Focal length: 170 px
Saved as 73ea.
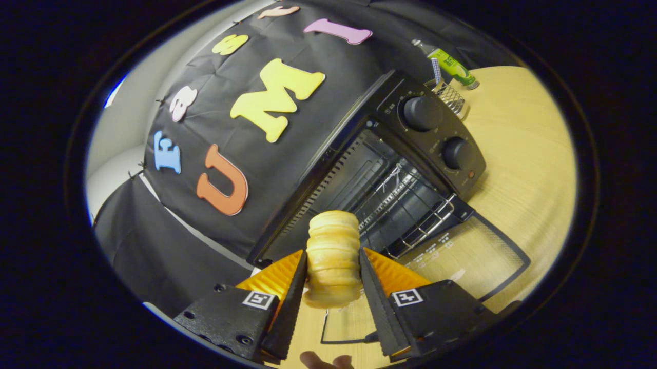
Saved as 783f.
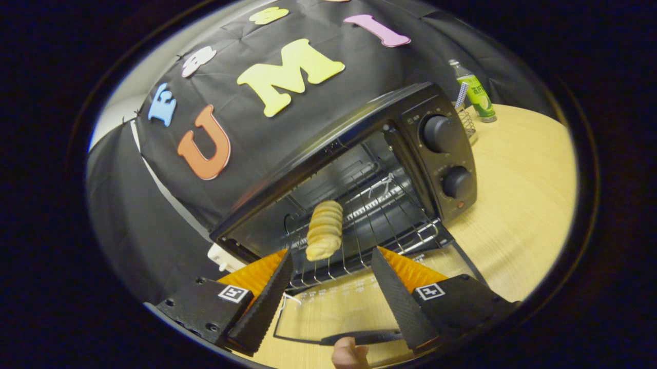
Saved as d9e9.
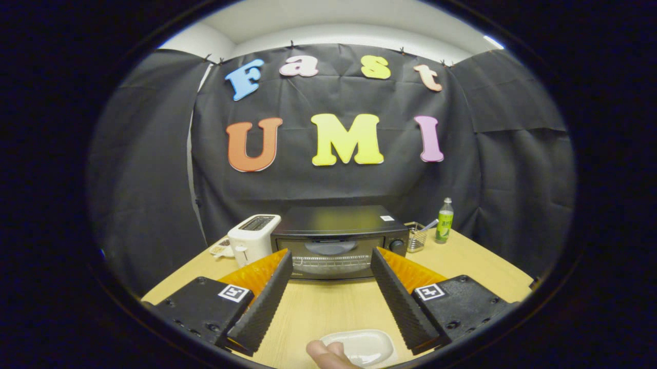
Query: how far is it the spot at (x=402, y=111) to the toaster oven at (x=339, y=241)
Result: 87.3 centimetres
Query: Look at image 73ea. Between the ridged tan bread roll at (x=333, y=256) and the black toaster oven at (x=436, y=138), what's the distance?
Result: 15.2 centimetres
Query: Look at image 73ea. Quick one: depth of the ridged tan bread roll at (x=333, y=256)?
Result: 12.2 centimetres
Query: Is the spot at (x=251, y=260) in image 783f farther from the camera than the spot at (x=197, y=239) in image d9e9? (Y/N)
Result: N
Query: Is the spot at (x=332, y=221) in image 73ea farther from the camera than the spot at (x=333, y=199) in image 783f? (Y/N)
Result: N
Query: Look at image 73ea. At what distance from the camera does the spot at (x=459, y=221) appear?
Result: 14.4 centimetres
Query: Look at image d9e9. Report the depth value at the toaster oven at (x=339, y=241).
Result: 34.0 centimetres
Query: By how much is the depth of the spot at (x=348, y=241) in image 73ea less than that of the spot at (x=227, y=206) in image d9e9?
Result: 61.1 centimetres
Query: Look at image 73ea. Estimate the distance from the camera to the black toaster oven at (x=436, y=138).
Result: 13.0 centimetres
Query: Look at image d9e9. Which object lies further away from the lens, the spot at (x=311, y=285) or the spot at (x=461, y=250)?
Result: the spot at (x=461, y=250)
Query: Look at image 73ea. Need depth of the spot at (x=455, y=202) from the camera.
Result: 15.6 centimetres
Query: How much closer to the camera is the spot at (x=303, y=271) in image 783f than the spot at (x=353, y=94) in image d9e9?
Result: 55.3 centimetres
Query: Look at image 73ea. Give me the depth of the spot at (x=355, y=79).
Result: 44.5 centimetres
